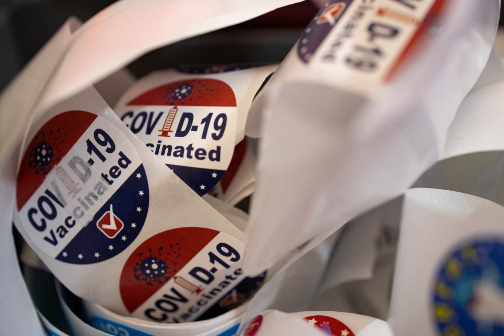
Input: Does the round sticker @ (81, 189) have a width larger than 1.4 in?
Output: Yes
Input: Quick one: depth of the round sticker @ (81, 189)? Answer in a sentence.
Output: The round sticker @ (81, 189) appears at a camera distance of 0.175 m.
